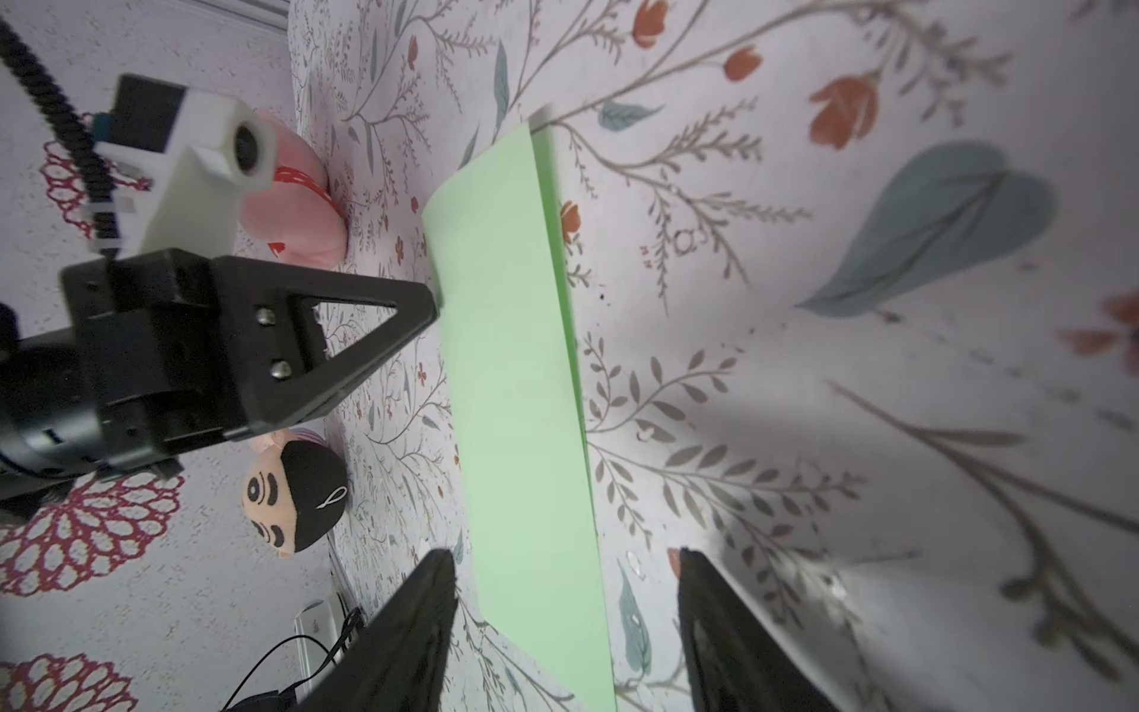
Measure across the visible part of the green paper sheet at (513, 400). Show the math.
True size ≈ 20.5 cm
Opposite edges: (483, 154), (546, 670)
Size in pixels = √((546 − 483)² + (670 − 154)²) = 520 px
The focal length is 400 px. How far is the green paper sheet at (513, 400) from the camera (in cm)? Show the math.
Distance = focal length × true size / size in pixels = 400 × 20.5 / 520 = 15.8 cm
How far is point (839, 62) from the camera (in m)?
0.072
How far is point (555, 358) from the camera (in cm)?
14.4
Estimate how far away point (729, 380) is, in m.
0.094
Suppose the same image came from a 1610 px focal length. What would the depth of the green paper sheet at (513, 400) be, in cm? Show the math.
Distance = focal length × true size / size in pixels = 1610 × 20.5 / 520 = 63.5 cm
